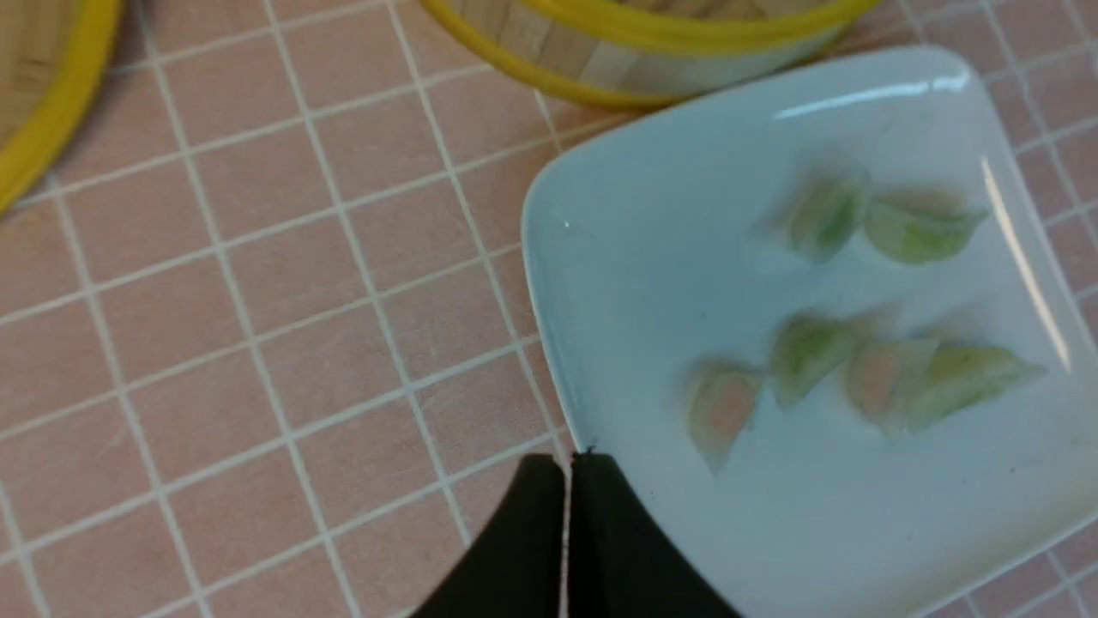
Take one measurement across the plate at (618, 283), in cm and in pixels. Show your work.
Physical size ~ 22.5 cm
Edge pixels: (595, 448), (1053, 251)
Apparent size = sqrt((1053 - 595)**2 + (448 - 251)**2) = 499 px
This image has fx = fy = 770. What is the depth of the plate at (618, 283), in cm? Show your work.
Distance from the camera = focal length * physical size / apparent size = 770 * 22.5 / 499 = 34.7 cm
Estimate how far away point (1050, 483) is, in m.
0.34
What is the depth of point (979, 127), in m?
0.35
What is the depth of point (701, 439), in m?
0.32
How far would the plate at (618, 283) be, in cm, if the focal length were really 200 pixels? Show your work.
Distance from the camera = focal length * physical size / apparent size = 200 * 22.5 / 499 = 9.0 cm
